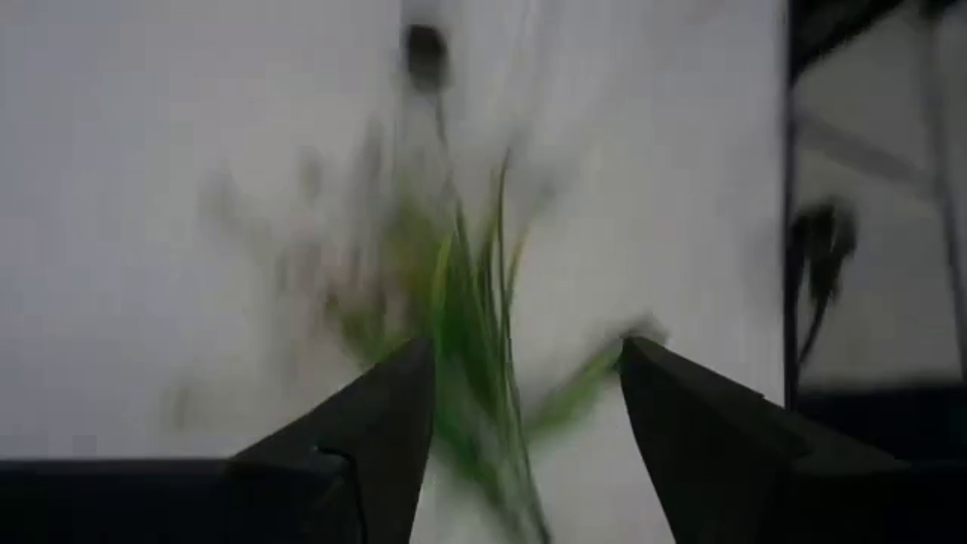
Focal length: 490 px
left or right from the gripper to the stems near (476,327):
left
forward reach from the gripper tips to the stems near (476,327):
20cm
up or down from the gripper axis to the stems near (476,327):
down
